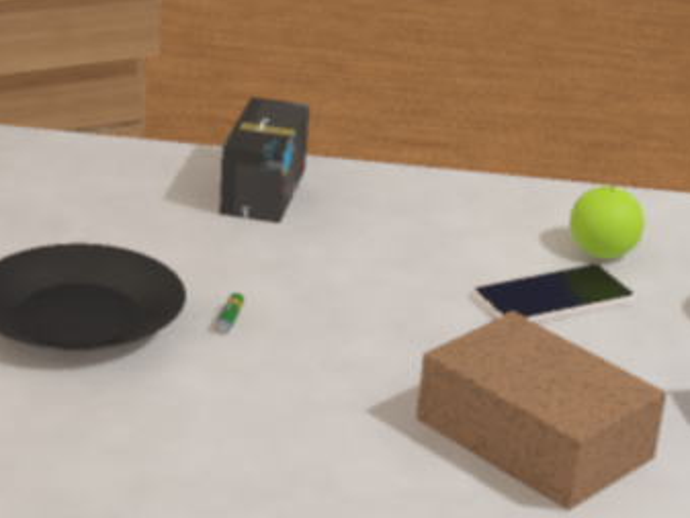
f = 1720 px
<question>What's the camera depth reading for the plate located at (76, 295)? (in feet)</question>
<answer>4.9 ft</answer>
<question>depth check: the box located at (265, 160) vs the surface at (592, 357), which is farther</question>
<answer>the box located at (265, 160)</answer>
<question>what depth is the surface at (623, 297) at
(in feet)</question>
<answer>5.1 ft</answer>
<question>If I'm looking through this camera, how far away is the phone located at (555, 293)? (in feet)</question>
<answer>5.1 ft</answer>
<question>i need the depth for the surface at (602, 238)
(in feet)</question>
<answer>5.3 ft</answer>
<question>Estimate the distance between the camera and the surface at (369, 422). (in feet)</question>
<answer>4.5 ft</answer>
<question>Report the point-to-point distance between the phone located at (555, 293) and the box located at (265, 160). (in feet)</question>
<answer>1.0 ft</answer>
